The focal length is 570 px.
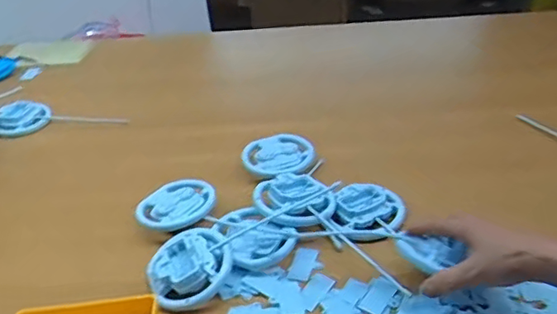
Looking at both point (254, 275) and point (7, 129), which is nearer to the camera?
point (254, 275)

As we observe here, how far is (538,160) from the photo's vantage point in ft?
2.682

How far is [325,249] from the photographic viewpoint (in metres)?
0.697

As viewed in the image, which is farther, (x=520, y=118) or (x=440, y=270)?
(x=520, y=118)

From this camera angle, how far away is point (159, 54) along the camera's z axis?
1190 mm

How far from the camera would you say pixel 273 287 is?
653mm

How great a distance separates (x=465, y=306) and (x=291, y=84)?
58.7 centimetres

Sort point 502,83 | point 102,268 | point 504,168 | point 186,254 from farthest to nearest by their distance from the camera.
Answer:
point 502,83, point 504,168, point 102,268, point 186,254

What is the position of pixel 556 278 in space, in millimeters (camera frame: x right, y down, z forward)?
(248, 109, 508)

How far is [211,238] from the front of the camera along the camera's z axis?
68.2 centimetres

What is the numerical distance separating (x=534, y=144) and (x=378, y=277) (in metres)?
0.378

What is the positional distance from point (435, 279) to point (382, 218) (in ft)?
0.618

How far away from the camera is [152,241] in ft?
2.443

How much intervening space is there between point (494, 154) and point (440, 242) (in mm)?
285

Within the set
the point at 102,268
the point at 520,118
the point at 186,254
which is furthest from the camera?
the point at 520,118

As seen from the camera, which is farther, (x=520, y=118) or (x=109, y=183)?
(x=520, y=118)

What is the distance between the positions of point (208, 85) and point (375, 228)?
59.1 cm

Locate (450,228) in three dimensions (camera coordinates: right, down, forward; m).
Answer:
(0.177, 0.073, 0.584)

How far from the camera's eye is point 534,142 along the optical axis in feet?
2.842

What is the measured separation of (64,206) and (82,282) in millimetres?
146

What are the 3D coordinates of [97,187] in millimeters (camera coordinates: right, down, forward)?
(-266, 45, 835)

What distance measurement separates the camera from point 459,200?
0.835 metres

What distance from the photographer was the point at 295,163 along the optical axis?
0.838m
